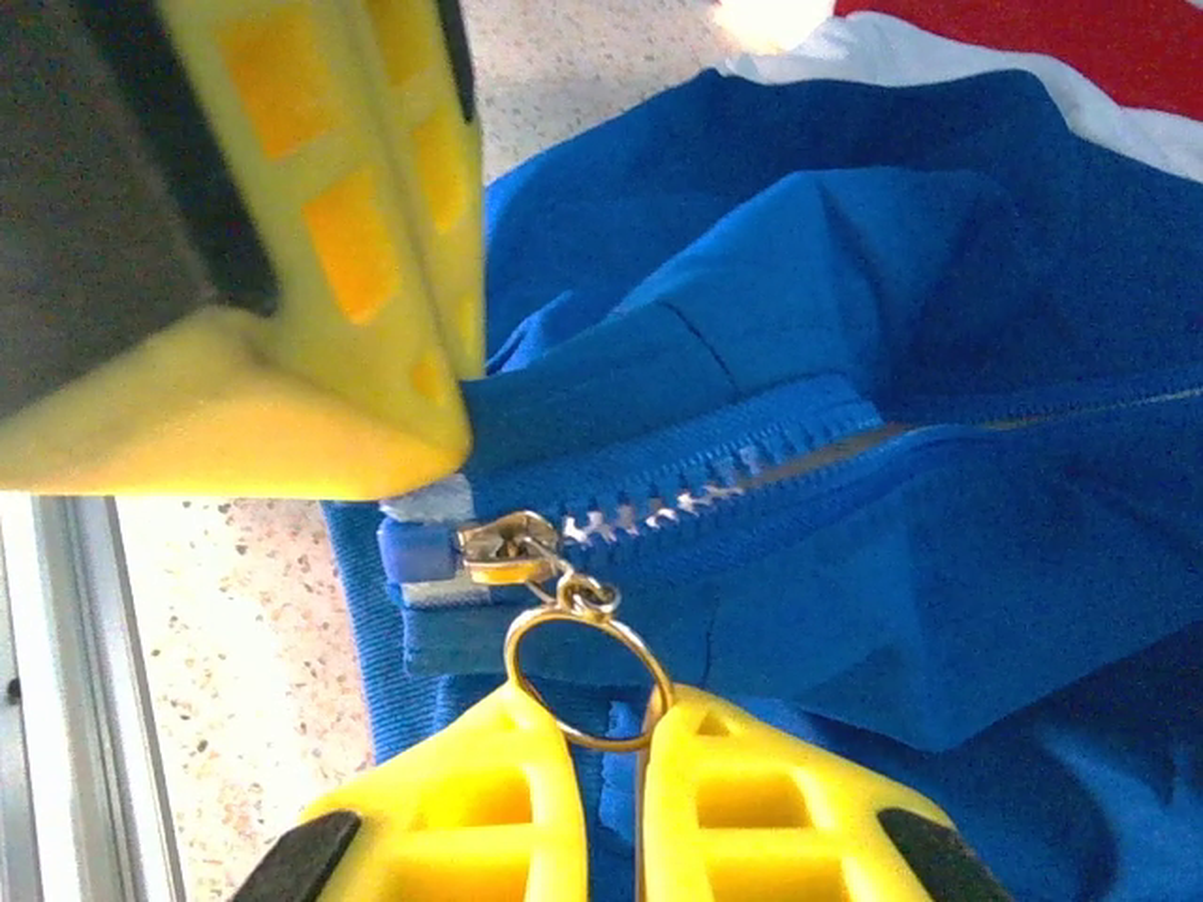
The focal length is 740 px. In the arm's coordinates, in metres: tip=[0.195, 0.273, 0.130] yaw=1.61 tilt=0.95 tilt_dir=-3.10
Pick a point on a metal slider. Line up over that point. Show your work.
Metal slider: at (504, 549)
Spot straight below the gripper: (612, 793)
Error right in the picture ≈ -0.012 m
Error up in the picture ≈ 0.016 m
Picture right, in the arm's axes = (cos(yaw), sin(yaw)) = (cos(1.61), sin(1.61)) = (-0.039, 0.999)
Picture up, in the arm's axes = (-sin(yaw), cos(yaw)) = (-0.999, -0.039)
Move = error right × picture right + error up × picture up = -0.012 × (-0.039, 0.999) + 0.016 × (-0.999, -0.039) = (-0.016, -0.013) m
Goal = tip + move = (0.195, 0.273) + (-0.016, -0.013) = (0.179, 0.260) m
Length of the move = √((-0.016)² + (-0.013)²) = 0.021 m
Lined up before the move (within 0.02 m)? 0.021 ≥ 0.02, so no
